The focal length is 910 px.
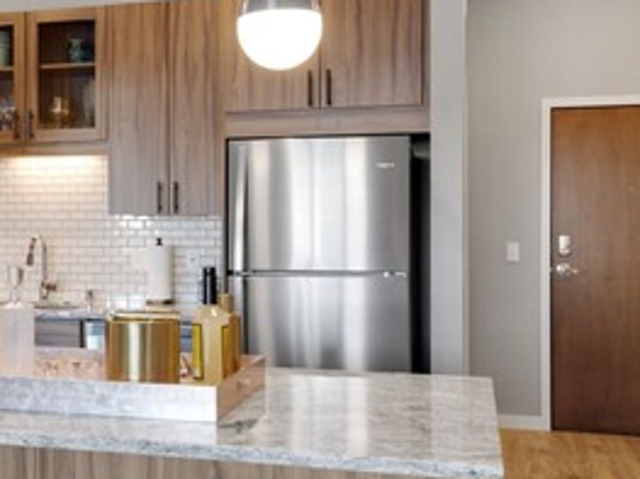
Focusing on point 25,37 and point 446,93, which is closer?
point 446,93

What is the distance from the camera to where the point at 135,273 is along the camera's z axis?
15.7 ft

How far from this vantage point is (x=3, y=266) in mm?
4906

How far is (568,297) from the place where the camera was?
231 inches

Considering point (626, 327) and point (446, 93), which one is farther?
point (626, 327)

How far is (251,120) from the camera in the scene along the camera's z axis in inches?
162

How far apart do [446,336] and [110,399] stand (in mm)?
2133

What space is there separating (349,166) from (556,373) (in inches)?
102

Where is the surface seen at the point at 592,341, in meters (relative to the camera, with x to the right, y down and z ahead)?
(1.64, 0.62, 5.85)

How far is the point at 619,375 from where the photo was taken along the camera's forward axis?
19.1ft

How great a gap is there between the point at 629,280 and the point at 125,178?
3190 mm

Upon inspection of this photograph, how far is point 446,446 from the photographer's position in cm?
182

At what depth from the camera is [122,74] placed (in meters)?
4.40

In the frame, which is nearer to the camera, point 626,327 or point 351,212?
point 351,212

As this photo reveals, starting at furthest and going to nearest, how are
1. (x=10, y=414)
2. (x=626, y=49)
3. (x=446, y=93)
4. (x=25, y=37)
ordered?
1. (x=626, y=49)
2. (x=25, y=37)
3. (x=446, y=93)
4. (x=10, y=414)

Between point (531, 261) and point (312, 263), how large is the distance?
233 cm

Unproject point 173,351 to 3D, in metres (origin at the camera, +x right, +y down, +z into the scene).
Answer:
(-0.33, 0.25, 2.03)

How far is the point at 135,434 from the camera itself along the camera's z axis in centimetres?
179

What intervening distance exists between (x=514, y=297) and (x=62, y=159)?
9.57ft

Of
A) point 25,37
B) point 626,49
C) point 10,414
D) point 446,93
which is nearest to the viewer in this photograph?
point 10,414

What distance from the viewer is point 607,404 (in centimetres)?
585

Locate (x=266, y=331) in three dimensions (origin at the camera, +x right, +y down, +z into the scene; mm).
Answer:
(-240, 400, 3967)

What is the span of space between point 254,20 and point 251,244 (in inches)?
73.6
